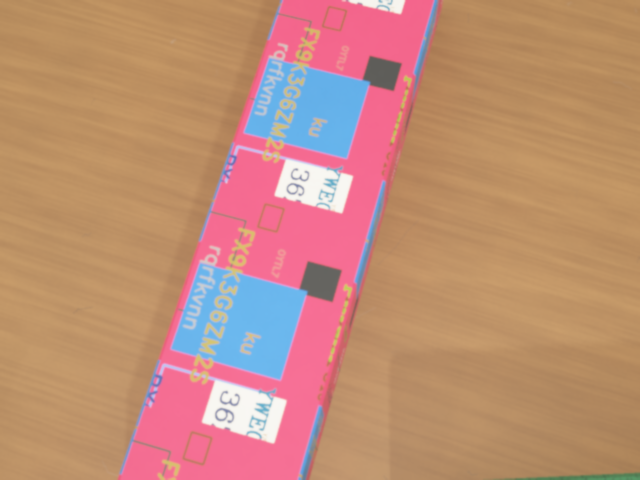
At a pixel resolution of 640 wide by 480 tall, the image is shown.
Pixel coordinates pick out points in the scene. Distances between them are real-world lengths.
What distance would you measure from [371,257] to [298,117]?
1.98 inches

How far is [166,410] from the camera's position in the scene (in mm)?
236

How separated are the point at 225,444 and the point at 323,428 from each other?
1.65 inches

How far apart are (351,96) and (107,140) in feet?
0.28

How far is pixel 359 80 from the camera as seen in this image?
0.26 meters

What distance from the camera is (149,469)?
232mm

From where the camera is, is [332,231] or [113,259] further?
[113,259]

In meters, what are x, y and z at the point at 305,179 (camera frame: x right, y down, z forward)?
(-0.004, -0.017, 0.255)

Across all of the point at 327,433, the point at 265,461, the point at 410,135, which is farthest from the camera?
the point at 410,135

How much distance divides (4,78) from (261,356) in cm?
14.0

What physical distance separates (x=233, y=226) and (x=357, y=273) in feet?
0.12

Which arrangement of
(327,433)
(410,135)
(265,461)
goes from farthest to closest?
1. (410,135)
2. (327,433)
3. (265,461)

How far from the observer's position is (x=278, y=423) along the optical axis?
0.769 feet

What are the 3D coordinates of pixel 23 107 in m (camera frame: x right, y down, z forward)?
(-0.098, -0.044, 0.304)

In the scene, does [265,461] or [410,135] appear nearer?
[265,461]

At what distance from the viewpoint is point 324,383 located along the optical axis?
23.7cm

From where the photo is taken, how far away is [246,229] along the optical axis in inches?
9.87

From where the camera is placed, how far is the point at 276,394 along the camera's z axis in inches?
9.32

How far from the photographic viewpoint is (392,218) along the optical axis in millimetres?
288

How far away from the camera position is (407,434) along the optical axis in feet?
0.88

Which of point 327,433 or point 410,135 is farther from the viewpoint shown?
point 410,135

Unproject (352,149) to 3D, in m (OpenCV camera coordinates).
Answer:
(0.009, -0.025, 0.257)
